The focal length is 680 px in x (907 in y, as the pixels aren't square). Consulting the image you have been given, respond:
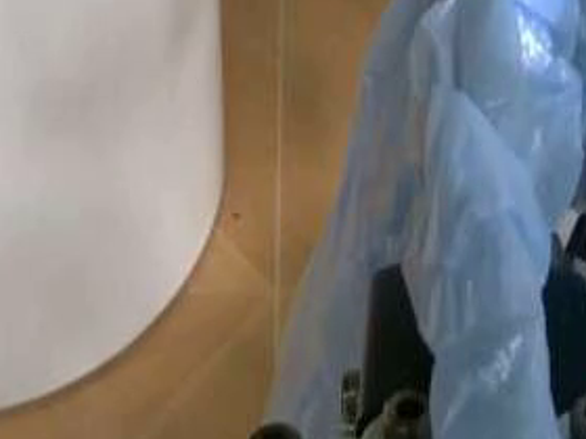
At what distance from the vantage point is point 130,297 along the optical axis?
0.484 m

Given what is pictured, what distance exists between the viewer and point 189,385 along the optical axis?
50.8 centimetres

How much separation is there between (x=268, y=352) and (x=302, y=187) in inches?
4.99

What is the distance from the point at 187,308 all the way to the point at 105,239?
4.55 inches

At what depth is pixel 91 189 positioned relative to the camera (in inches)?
16.00

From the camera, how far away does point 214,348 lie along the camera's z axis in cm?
52.3

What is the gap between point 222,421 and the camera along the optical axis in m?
0.495

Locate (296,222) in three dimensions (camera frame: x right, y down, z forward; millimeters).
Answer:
(5, 3, 580)

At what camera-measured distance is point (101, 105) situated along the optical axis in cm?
37.9

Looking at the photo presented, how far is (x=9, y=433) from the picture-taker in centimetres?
48.9

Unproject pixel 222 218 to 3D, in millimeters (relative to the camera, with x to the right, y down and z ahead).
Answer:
(-55, 0, 580)

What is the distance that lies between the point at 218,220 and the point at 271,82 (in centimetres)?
13.1

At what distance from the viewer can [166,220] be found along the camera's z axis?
0.478 meters

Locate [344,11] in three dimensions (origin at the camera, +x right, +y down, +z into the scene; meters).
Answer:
(0.056, -0.161, 0.707)

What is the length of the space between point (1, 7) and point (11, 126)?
0.171 ft

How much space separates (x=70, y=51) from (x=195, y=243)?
8.16 inches

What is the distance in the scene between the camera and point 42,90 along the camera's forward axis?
0.349 m
